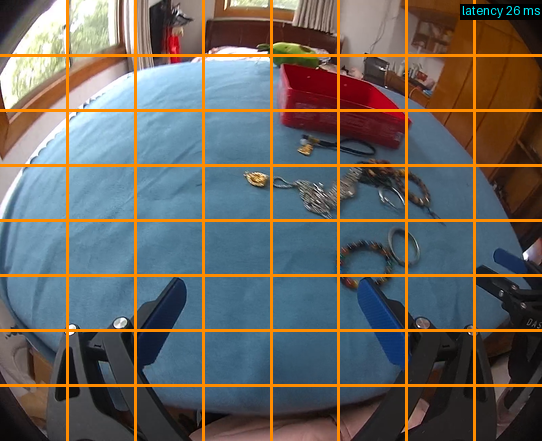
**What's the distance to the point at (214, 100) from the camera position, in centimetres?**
36.7

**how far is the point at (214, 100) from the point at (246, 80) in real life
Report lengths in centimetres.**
16.9

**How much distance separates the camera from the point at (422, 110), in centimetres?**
64.7

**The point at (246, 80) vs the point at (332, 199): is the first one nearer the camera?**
no

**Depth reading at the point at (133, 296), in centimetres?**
14.9

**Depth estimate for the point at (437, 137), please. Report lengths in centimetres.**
47.9

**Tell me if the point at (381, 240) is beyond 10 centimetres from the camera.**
yes

